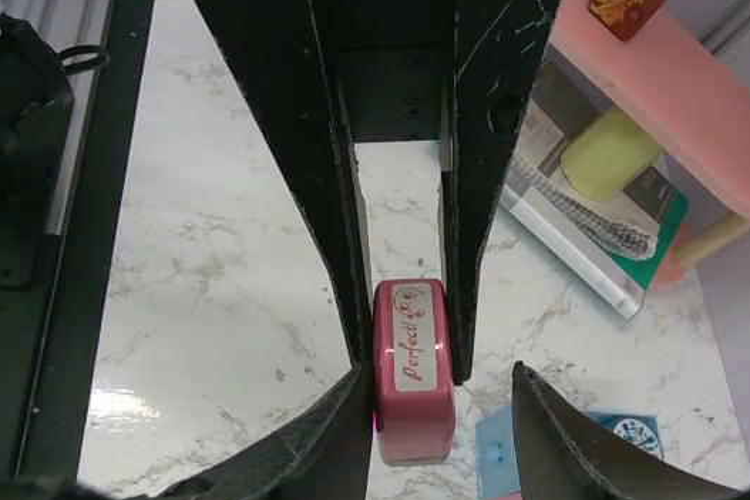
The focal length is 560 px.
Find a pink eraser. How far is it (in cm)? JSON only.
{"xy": [416, 410], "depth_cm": 13.4}
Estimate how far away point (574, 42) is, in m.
0.52
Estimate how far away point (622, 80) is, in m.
0.53
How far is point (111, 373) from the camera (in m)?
0.43
